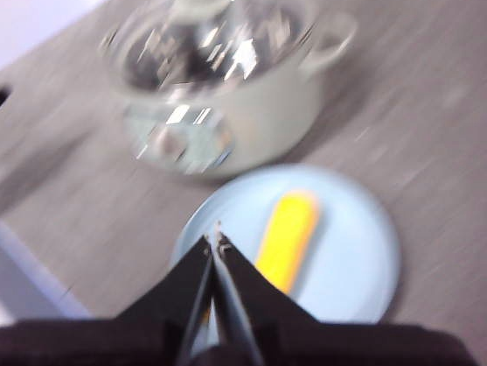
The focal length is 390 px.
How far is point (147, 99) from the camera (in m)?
0.389
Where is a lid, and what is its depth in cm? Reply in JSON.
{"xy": [191, 51], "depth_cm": 53.4}
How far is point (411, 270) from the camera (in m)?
0.348
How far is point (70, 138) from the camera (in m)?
0.595
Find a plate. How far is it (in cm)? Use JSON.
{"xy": [345, 282], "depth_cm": 35.0}
